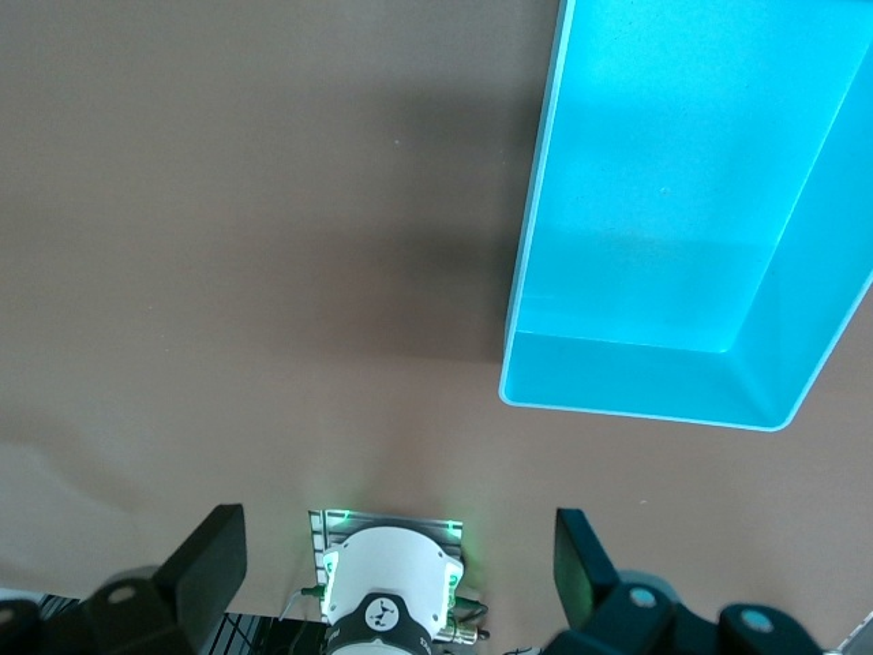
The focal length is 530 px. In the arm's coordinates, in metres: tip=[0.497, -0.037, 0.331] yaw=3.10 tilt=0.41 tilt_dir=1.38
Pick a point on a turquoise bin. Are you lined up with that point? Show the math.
Turquoise bin: pixel (696, 265)
Going straight down, the gripper lands at: (447, 204)
Error right in the image ≈ 0.220 m
Error up in the image ≈ -0.051 m
Image right, in the arm's axes = (cos(yaw), sin(yaw)) = (cos(3.10), sin(3.10)) = (-0.999, 0.042)
Image up, in the arm's axes = (-sin(yaw), cos(yaw)) = (-0.042, -0.999)
Move = error right × image right + error up × image up = 0.220 × (-0.999, 0.042) + (-0.051) × (-0.042, -0.999) = (-0.218, 0.060) m
Target = tip + move = (0.497, -0.037) + (-0.218, 0.060) = (0.279, 0.023) m
Distance to move = √((-0.218)² + 0.060²) = 0.226 m
Lined up (within 0.02 m)? 0.226 ≥ 0.02, so no
